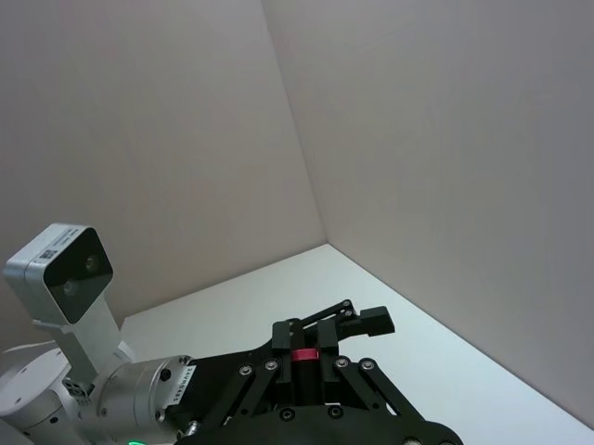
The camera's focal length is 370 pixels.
Operator: How far is pixel [484, 306] from me, looking through this camera?
A. 1.754 meters B. 3.636 meters C. 0.846 meters D. 0.408 meters
Robot: D.
Operator: Could you estimate how far pixel [267, 120] is from the camera?
A. 1.296 meters B. 0.481 meters C. 2.128 meters D. 0.790 meters
Robot: D.
Operator: How much distance lies between pixel [190, 336] and pixel [519, 213], point to point?
A. 0.883 meters B. 0.597 meters
Robot: B.
Operator: Give the depth of pixel [113, 328] relative to the camera.
A. 0.239 meters B. 0.516 meters
Robot: A.
